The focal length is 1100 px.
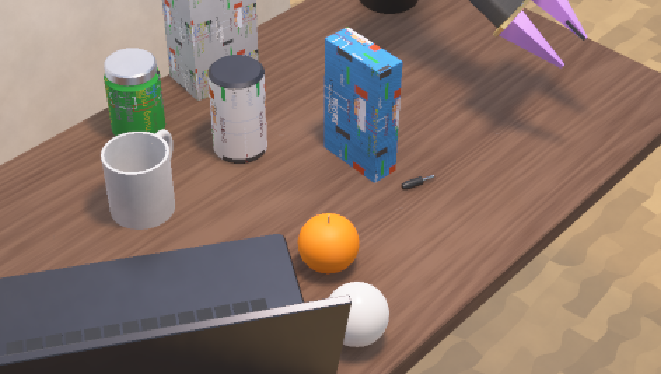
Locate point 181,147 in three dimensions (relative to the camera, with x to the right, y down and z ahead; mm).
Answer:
(-185, -49, 1374)

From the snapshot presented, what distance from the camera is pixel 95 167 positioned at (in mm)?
1345

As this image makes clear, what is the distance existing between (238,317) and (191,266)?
327 millimetres

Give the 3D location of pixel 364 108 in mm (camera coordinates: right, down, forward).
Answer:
(40, -91, 1270)

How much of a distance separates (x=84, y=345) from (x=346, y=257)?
0.383 metres

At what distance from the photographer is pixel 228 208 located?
1293 mm

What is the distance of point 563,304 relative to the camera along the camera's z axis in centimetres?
230.8

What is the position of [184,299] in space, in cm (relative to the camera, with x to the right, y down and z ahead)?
(-15.4, 11.8, 117.0)

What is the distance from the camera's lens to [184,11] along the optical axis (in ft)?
4.481

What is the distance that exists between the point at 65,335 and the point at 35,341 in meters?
0.029

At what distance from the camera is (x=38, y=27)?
1.636m

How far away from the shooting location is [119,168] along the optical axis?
4.210ft

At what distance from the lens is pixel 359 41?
1.263 m

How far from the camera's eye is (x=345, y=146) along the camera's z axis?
4.392ft

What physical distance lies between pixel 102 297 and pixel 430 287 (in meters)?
0.350

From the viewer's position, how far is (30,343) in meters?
1.123
